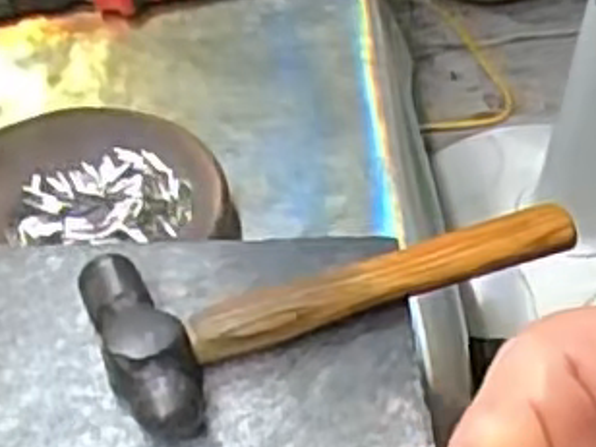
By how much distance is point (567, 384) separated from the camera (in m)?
0.242

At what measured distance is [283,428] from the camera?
31.6cm

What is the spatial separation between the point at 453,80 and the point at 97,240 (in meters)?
0.998

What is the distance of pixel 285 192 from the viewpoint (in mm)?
469

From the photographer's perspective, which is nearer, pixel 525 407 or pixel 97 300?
pixel 525 407

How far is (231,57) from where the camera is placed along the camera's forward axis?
1.748 feet

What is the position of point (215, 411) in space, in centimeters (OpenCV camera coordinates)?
(-2.3, 5.3, 32.1)

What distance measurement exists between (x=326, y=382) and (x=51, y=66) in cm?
26.7

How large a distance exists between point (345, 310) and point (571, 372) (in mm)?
103

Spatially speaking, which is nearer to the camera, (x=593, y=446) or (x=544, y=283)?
(x=593, y=446)

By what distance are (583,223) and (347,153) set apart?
0.654 m

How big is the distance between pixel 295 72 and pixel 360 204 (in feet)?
0.320

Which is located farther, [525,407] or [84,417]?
[84,417]

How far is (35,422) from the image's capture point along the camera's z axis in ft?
1.052

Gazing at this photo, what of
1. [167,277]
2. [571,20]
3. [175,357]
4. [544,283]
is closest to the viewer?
[175,357]

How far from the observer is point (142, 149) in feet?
1.544

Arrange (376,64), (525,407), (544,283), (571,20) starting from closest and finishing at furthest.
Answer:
(525,407) < (376,64) < (544,283) < (571,20)

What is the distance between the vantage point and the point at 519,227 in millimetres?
358

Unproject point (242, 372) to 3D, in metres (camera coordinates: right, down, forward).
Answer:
(-0.016, 0.044, 0.330)

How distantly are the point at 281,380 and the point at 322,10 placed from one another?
274 mm

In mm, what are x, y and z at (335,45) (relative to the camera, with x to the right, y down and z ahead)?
(18, -86, 540)

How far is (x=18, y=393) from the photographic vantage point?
327 millimetres

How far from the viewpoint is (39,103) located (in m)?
0.520
